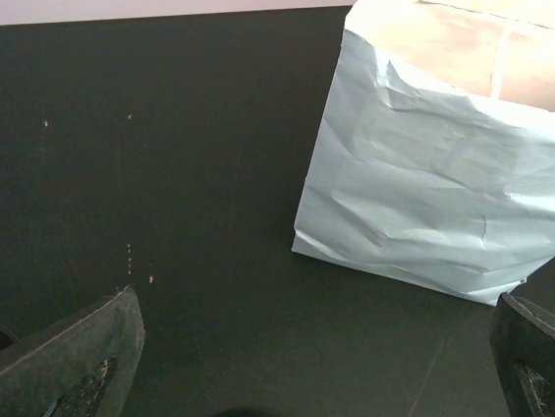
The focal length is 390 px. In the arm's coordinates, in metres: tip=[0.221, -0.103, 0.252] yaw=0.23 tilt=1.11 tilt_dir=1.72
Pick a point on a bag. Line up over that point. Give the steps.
Bag: at (470, 156)
Going straight down, the gripper lands: below the picture
Offset right in the picture: about 0.070 m
Offset up in the picture: about 0.081 m
Picture right, in the arm's axes = (cos(yaw), sin(yaw)) = (cos(0.23), sin(0.23)) = (0.974, 0.228)
Picture up, in the arm's axes = (-sin(yaw), cos(yaw)) = (-0.228, 0.974)
Move = offset right * picture right + offset up * picture up = 0.070 * (0.974, 0.228) + 0.081 * (-0.228, 0.974) = (0.050, 0.095) m
New position = tip + move = (0.221, -0.103) + (0.050, 0.095) = (0.271, -0.008) m
Length of the move = sqrt(0.050^2 + 0.095^2) = 0.107 m
Lined up before the move (within 0.02 m)? 0.107 >= 0.02, so no
